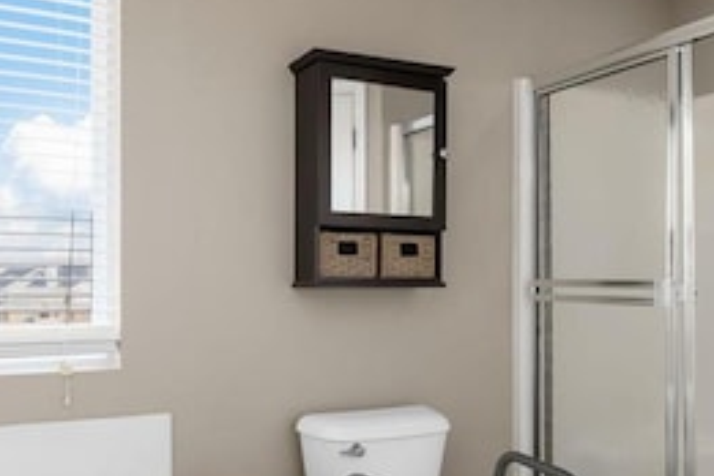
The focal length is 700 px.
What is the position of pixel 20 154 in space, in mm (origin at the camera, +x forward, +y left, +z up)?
(1872, 950, 233)

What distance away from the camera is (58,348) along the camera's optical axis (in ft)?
6.17

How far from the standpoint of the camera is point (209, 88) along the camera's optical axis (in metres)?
2.13

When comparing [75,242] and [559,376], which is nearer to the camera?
[75,242]

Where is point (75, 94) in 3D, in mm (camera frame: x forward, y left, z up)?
(1961, 823, 413)

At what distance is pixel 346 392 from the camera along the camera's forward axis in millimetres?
2330

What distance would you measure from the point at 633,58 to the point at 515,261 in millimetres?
779

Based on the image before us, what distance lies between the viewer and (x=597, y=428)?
2562 mm

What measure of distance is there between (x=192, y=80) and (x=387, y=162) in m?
0.67

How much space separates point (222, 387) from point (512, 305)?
1.18 meters

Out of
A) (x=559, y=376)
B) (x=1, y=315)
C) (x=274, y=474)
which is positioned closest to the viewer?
(x=1, y=315)

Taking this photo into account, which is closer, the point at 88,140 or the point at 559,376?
the point at 88,140

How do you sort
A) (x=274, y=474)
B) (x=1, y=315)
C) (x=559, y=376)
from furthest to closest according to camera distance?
(x=559, y=376), (x=274, y=474), (x=1, y=315)

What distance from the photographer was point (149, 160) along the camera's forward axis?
2.01m

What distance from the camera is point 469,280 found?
8.66ft

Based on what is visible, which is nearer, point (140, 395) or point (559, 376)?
point (140, 395)

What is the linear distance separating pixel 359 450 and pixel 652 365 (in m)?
1.01

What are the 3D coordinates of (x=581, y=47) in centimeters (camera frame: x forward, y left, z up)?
(299, -85, 74)

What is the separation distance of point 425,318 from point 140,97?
1227 millimetres

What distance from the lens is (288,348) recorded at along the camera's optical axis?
2.23 m

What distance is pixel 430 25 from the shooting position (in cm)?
261

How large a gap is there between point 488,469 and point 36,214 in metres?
1.81

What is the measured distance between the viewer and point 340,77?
2.22 meters
